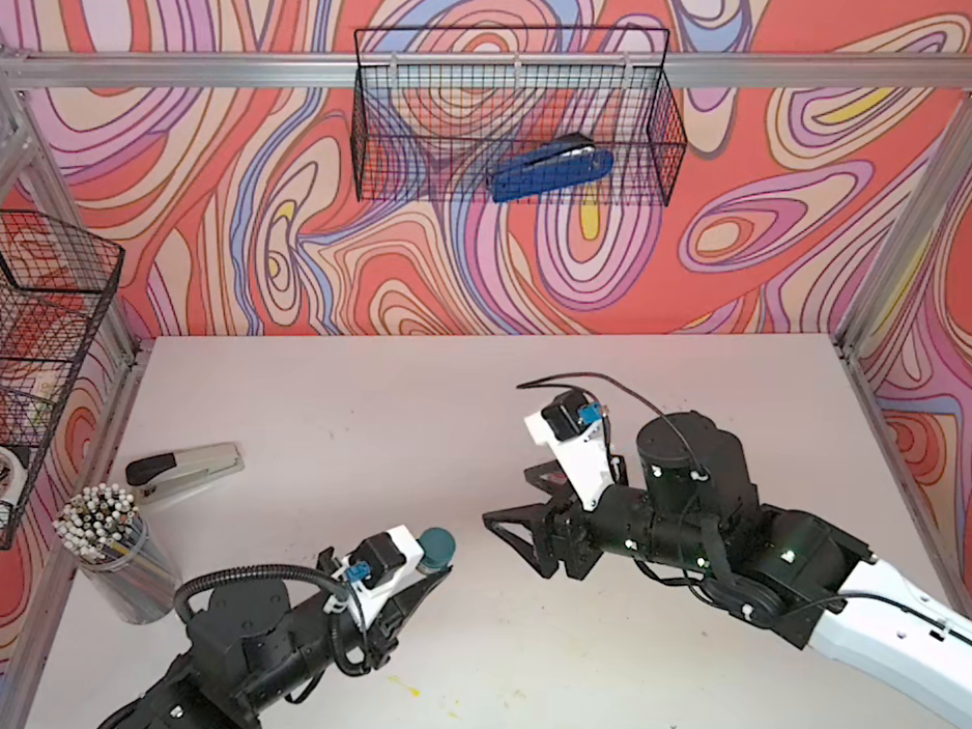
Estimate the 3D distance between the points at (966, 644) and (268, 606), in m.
0.452
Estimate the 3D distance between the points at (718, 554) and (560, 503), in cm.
13.3
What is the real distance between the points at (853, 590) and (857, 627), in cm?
2.6
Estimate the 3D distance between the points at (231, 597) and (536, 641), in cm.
47.4
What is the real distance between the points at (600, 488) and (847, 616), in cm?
20.1
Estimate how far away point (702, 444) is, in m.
0.528
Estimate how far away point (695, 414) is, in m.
0.566
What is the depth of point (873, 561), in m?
0.510
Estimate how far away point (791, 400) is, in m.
1.149
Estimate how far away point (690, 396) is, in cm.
115.5
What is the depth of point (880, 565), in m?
0.504
